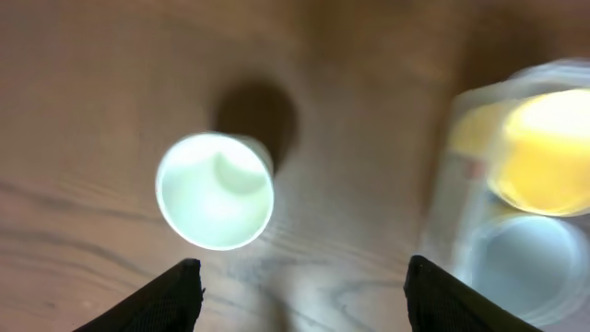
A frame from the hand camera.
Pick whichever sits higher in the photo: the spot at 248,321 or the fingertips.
The fingertips are higher in the photo.
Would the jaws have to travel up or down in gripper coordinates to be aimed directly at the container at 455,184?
Move the gripper down.
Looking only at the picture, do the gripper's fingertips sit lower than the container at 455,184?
Yes.
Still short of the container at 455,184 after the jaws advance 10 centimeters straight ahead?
yes
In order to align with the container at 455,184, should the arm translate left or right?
From what I can see, right.
